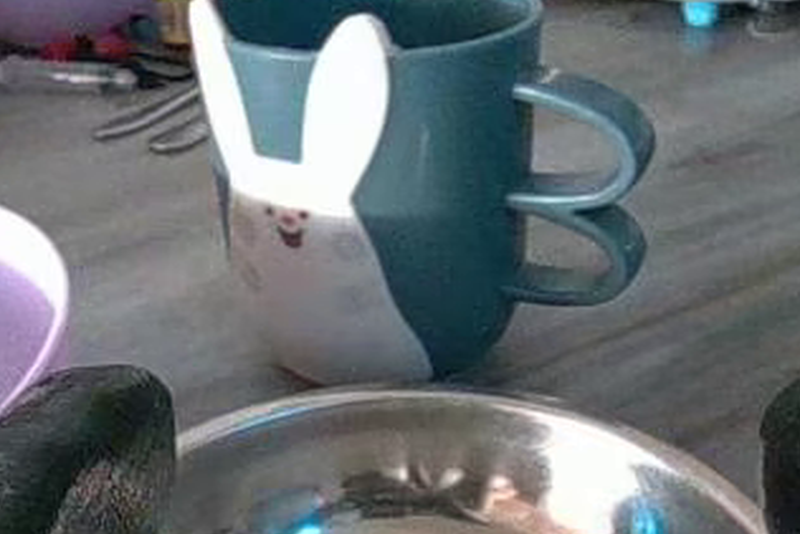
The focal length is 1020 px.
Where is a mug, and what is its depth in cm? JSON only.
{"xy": [370, 89], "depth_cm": 20.5}
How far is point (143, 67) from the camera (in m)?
0.477
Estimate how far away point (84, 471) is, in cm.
7.8
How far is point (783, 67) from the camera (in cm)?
46.9
